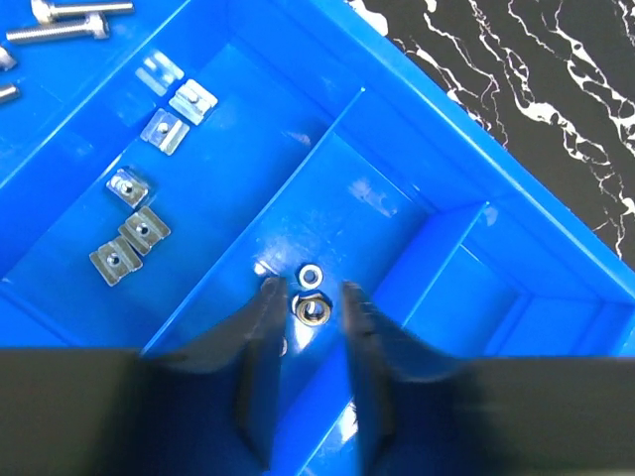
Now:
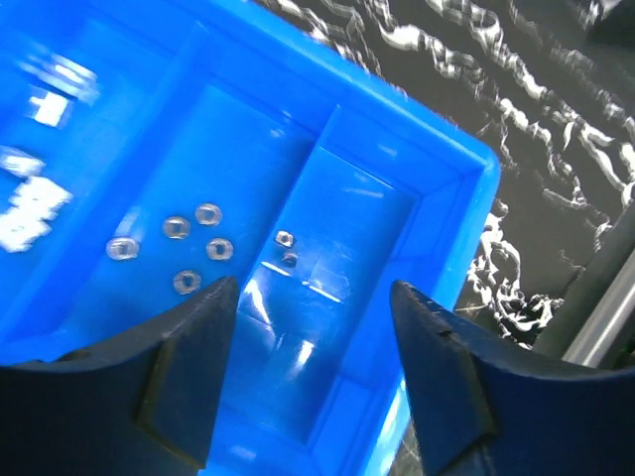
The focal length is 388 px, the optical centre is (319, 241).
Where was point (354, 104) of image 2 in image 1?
[508, 207]
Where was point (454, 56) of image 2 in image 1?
[585, 143]
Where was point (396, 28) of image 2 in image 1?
[531, 103]
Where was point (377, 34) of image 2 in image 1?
[511, 105]
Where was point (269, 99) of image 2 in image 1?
[402, 169]
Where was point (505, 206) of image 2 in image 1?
hidden
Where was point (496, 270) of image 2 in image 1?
hidden
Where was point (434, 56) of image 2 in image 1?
[564, 140]
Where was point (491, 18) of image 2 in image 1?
[631, 108]
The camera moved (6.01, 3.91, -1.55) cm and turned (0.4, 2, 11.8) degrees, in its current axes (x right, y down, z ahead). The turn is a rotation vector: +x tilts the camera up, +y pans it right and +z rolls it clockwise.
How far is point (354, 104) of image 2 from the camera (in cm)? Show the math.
Match in image 1: (508, 207)
Lens distortion: small
Without the rotation = (508, 207) rotated by (-0.4, -2, -11.8) degrees = (481, 174)
Shift in x = 481 - 354 = 127 px
Pixels from centre = 481 - 319 = 162 px
Depth = (focal length × move right - pixels from centre × move ahead) / shift = (388 × 6.01 - 162 × (-1.55)) / 127 = (2331.88 - (-251.1)) / 127 = 2582.98 / 127 = 20.3 cm
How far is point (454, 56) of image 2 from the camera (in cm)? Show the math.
Match in image 1: (585, 143)
Lens distortion: small
Without the rotation = (585, 143) rotated by (-0.4, -2, -11.8) degrees = (541, 98)
Shift in x = 541 - 454 = 87 px
Pixels from centre = 541 - 319 = 222 px
Depth = (focal length × move right - pixels from centre × move ahead) / shift = (388 × 6.01 - 222 × (-1.55)) / 87 = (2331.88 - (-344.1)) / 87 = 2675.98 / 87 = 30.8 cm
